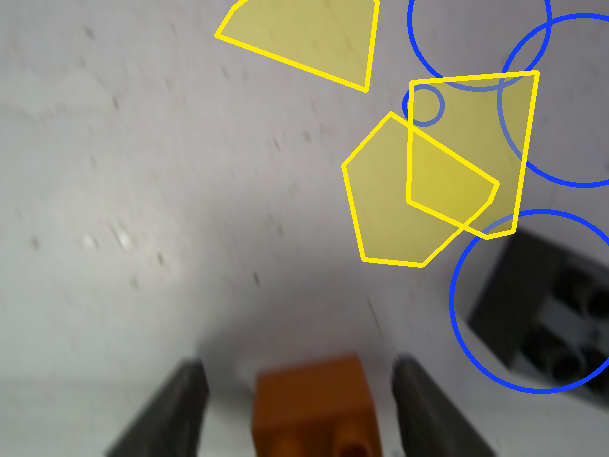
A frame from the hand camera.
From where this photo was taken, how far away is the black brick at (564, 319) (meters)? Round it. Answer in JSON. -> {"answer_m": 0.08}
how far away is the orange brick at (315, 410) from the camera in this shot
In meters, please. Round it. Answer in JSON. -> {"answer_m": 0.08}
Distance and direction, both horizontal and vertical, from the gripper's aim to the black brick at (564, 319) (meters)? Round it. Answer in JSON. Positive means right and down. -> {"right_m": 0.06, "down_m": -0.03}
